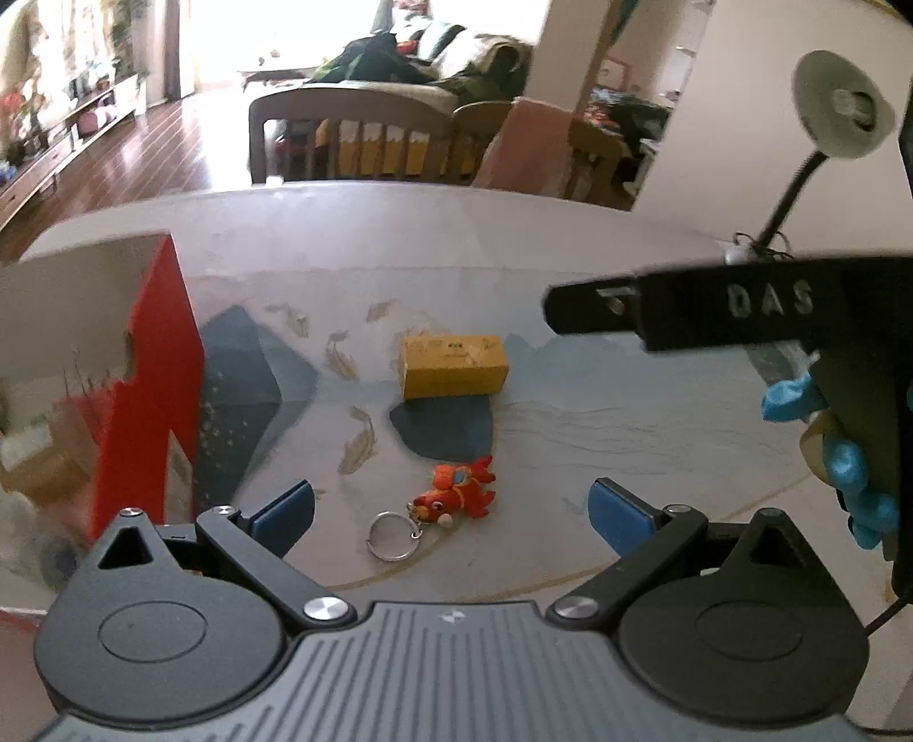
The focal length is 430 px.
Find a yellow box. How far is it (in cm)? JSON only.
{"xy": [445, 364], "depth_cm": 27.6}
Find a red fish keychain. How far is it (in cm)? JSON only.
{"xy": [457, 488], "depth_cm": 24.2}
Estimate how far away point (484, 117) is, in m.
0.836
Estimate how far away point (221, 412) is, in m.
0.255
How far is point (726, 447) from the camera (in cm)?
31.9
